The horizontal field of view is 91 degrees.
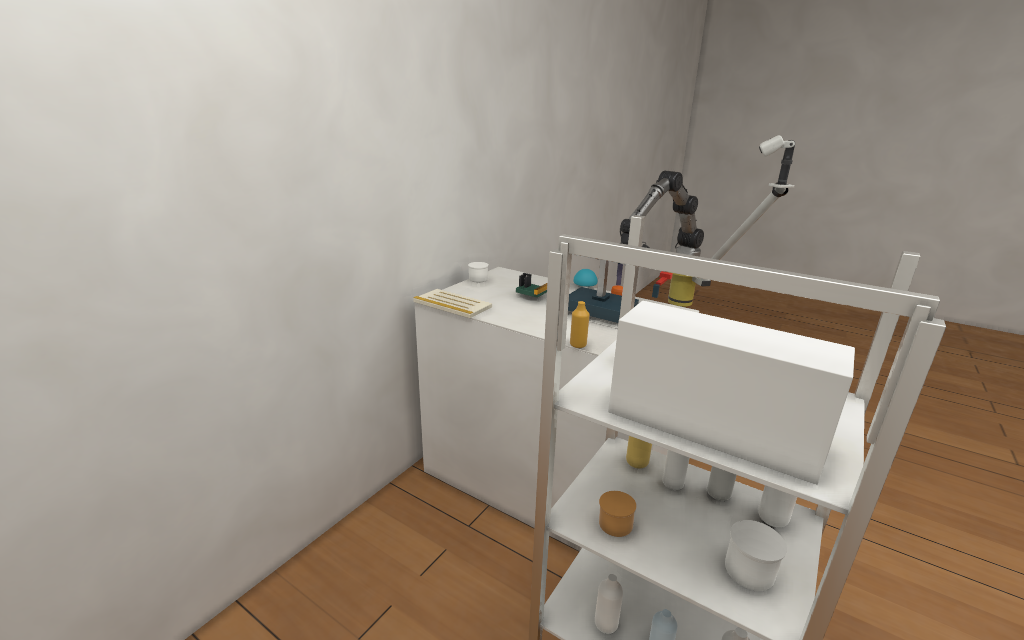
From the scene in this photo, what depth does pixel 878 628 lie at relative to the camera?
164.8cm

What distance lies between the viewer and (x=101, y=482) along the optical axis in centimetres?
126.3

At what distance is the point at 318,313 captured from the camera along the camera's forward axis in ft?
5.568

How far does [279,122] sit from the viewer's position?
143.1 centimetres

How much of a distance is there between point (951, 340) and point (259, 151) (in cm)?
471.7

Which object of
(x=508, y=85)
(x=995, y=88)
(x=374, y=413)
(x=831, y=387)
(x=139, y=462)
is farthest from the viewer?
(x=995, y=88)

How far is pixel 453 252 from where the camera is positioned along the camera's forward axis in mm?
2228

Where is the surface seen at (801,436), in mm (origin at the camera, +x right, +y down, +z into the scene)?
(481, 194, 835)

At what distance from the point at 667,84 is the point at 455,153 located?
269.5 centimetres

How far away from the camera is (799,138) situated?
4.309m

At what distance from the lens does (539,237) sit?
2.846 meters

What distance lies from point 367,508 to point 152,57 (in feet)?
5.523

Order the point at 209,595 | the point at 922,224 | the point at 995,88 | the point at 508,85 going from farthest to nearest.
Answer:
the point at 922,224
the point at 995,88
the point at 508,85
the point at 209,595

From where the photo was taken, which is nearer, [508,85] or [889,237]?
[508,85]

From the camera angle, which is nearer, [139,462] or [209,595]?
[139,462]

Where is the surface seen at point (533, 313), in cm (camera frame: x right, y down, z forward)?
(8.1, -2.4, 188.3)

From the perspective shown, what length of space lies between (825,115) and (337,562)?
15.568 ft

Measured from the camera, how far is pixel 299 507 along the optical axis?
5.992 ft

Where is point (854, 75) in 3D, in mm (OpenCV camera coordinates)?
(2713, -1936, 3979)

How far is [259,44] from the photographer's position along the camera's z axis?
1.336 meters

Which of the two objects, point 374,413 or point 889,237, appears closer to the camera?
point 374,413

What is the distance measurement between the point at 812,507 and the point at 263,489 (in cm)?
217.9

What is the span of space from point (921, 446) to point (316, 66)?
3197 mm
